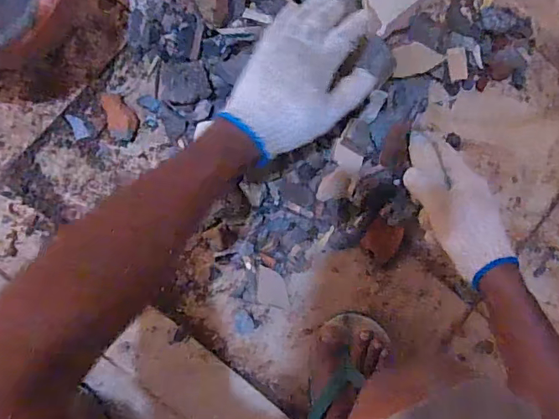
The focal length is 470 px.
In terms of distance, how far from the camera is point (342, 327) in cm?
59.1

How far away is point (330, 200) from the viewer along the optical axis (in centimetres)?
58.6

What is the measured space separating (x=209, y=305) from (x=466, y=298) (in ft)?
1.089

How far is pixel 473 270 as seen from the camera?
470 millimetres

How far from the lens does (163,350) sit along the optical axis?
0.590m

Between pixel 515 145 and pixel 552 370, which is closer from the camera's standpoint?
pixel 552 370

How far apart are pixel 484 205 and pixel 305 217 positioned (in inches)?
8.45

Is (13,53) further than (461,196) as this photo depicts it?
Yes

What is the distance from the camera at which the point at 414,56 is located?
1.837 ft

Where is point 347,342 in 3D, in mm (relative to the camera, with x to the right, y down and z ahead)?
(87, 166, 587)

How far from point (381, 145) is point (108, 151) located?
1.106 feet

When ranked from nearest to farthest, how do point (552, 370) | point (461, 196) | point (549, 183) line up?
1. point (552, 370)
2. point (461, 196)
3. point (549, 183)

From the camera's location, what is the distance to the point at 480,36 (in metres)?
0.596

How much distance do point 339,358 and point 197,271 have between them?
0.208m

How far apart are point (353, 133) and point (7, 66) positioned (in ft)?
1.375

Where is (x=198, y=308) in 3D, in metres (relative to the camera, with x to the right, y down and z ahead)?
(-0.099, 0.123, 0.594)

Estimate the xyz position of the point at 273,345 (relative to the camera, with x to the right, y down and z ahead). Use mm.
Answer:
(-6, 173, 602)

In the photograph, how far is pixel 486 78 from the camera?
0.597 m

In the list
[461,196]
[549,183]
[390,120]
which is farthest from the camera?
[549,183]

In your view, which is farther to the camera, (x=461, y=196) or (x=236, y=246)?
(x=236, y=246)

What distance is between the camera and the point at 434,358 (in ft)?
1.990

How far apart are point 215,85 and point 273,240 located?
20.4cm

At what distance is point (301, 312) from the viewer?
0.606m
